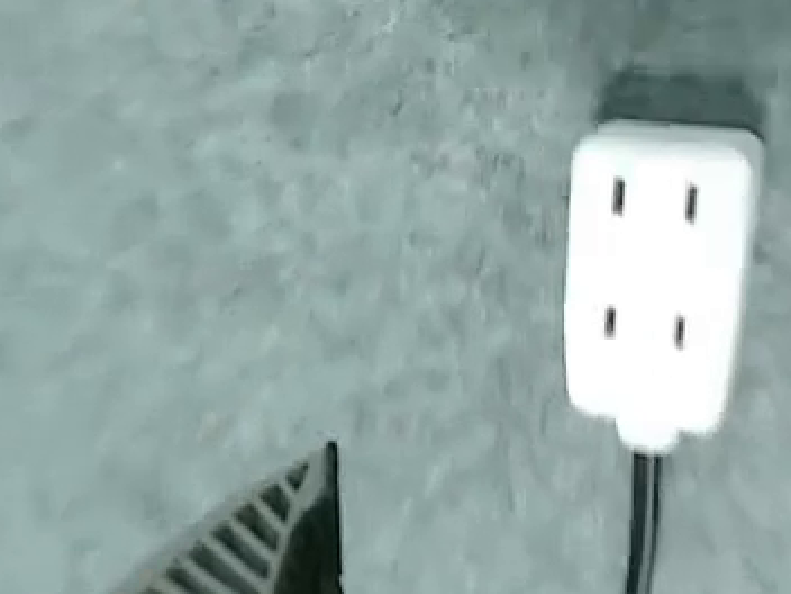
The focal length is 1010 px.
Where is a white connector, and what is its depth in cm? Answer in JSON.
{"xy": [661, 192], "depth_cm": 17.3}
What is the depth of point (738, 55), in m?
0.181
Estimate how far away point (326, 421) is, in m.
0.241
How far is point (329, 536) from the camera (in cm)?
11.2
